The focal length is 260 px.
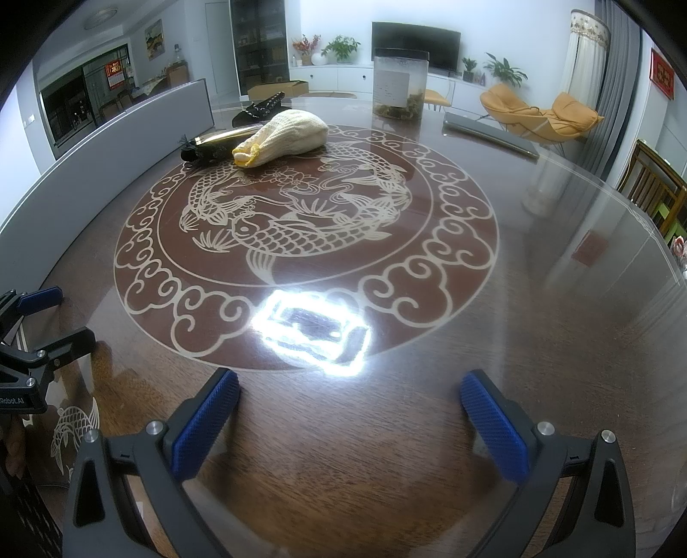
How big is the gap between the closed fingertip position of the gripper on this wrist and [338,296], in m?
0.041

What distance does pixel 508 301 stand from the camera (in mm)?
146

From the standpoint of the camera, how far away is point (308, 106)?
1.338 feet

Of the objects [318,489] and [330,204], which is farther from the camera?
[330,204]

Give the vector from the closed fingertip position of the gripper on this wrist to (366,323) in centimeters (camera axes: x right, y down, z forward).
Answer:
(0.9, -2.1, 0.9)

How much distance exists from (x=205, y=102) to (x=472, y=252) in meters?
0.484

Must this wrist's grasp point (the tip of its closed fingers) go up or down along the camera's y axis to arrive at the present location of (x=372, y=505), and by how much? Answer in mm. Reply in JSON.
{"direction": "down", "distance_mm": 52}

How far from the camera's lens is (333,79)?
2156mm

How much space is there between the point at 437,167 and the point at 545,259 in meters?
0.147

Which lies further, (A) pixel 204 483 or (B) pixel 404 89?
(B) pixel 404 89

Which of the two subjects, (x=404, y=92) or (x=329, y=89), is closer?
(x=404, y=92)

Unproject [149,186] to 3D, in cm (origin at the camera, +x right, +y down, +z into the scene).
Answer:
(-25.9, -14.1, 25.2)

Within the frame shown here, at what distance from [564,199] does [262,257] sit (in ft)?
1.154

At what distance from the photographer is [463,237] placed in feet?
0.591

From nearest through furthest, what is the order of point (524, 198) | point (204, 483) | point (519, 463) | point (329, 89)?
point (519, 463) < point (204, 483) < point (524, 198) < point (329, 89)

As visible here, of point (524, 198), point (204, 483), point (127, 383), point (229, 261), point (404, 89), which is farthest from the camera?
point (404, 89)

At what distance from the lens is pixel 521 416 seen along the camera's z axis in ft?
0.233

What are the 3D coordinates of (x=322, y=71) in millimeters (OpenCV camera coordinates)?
(-276, -2416, 2112)

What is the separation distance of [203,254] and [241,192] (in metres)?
0.082

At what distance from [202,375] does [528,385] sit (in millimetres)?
175

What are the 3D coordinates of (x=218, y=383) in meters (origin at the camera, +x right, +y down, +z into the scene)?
(-0.053, 0.037, 0.096)

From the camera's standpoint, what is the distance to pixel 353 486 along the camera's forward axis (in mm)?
91

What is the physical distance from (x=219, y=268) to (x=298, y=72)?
3.242 meters

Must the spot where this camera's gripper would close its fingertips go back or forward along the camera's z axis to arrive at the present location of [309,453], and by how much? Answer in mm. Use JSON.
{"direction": "back", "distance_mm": 29}

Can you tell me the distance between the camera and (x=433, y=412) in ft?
0.361

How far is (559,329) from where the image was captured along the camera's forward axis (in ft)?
0.435

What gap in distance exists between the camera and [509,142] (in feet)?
1.036
